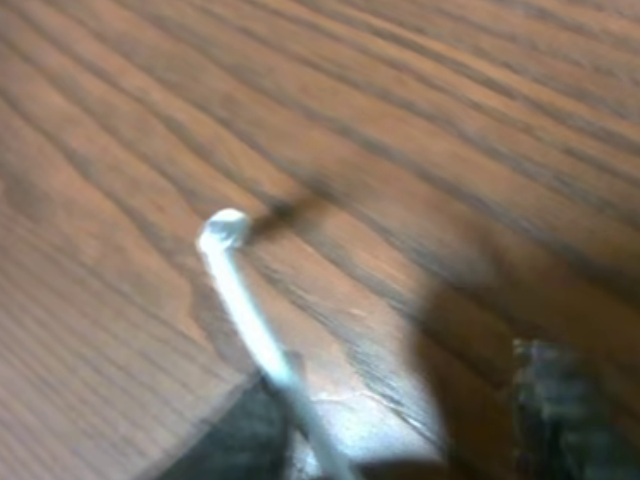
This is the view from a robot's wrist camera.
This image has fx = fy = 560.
<question>Distance of point (x=303, y=315) from the lens?
[a] 26.7 centimeters
[b] 53.1 centimeters
[c] 13.4 centimeters</question>
<answer>c</answer>
<question>How much more remote from the camera is point (x=315, y=141) than point (x=568, y=258)?
[a] 6.2 centimeters
[b] 3.0 centimeters</question>
<answer>b</answer>
<question>Point (x=437, y=303) — depth?
[a] 8.1 centimeters
[b] 12.0 centimeters
[c] 5.4 centimeters</question>
<answer>b</answer>
